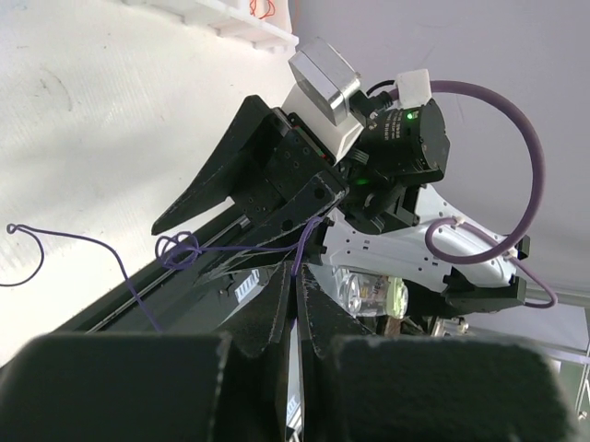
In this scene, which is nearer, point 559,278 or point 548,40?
point 548,40

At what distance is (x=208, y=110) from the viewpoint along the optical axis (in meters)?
0.547

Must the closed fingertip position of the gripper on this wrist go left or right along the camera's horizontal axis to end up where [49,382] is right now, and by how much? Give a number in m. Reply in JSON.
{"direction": "left", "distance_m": 0.020}

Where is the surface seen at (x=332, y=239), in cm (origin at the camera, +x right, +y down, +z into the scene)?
(5.6, 2.1, 57.9)

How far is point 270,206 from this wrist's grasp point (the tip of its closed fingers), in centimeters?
15.2

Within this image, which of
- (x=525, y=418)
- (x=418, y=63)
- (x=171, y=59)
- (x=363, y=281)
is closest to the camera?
(x=525, y=418)

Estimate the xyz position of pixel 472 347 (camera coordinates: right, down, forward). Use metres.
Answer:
(0.016, 0.011, 0.033)

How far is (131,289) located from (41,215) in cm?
14.3

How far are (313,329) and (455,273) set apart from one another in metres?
0.480

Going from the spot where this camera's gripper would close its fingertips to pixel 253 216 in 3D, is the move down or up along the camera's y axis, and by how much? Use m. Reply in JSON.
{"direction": "up", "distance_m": 0.026}

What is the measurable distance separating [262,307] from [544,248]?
81.6 cm

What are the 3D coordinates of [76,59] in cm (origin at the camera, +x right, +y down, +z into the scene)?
(-23.4, -17.8, 37.9)

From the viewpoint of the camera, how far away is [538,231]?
720 mm

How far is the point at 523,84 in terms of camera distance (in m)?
0.624

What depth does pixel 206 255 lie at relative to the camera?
56.8 centimetres

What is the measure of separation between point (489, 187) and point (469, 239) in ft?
1.194

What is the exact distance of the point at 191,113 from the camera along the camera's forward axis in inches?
20.47

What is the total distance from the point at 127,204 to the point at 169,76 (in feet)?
0.593

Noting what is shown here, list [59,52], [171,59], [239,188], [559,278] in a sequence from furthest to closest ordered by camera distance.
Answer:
[559,278]
[171,59]
[59,52]
[239,188]

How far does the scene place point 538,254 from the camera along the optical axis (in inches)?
29.16

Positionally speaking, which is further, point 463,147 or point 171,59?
point 463,147

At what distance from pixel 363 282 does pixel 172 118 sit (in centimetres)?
67.6

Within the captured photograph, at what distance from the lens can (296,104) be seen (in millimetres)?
257

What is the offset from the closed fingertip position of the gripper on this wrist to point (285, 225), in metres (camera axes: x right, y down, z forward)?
(-0.007, -0.018, 0.107)

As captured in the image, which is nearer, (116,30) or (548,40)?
(116,30)

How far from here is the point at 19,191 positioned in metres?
0.346

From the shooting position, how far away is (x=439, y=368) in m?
0.032
